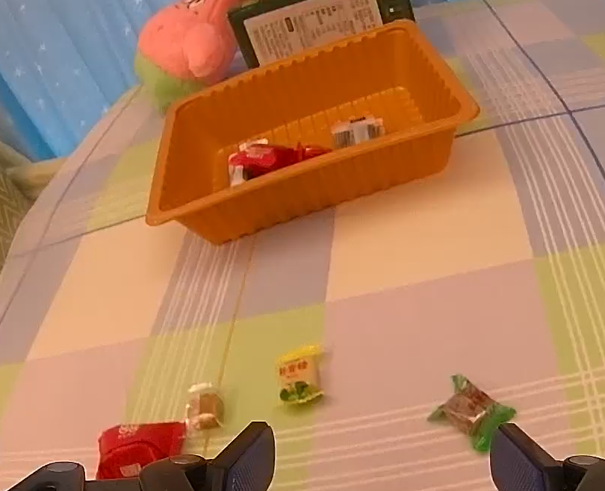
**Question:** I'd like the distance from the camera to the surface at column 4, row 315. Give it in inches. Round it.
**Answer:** 21 inches

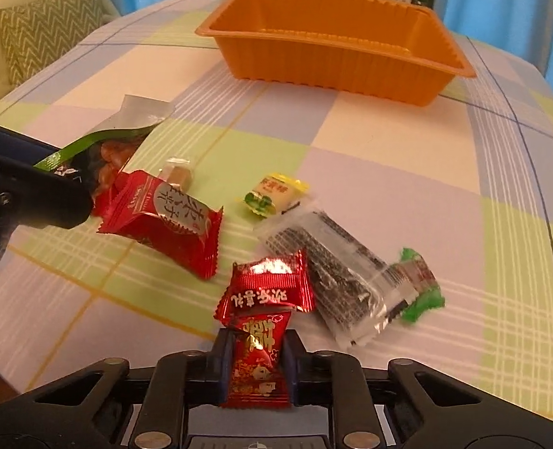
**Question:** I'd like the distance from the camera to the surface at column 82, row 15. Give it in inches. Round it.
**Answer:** 39 inches

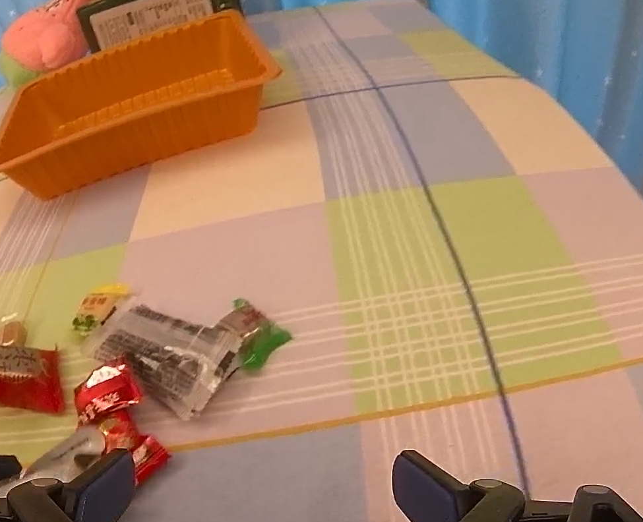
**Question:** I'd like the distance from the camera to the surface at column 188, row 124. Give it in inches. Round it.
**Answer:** 16 inches

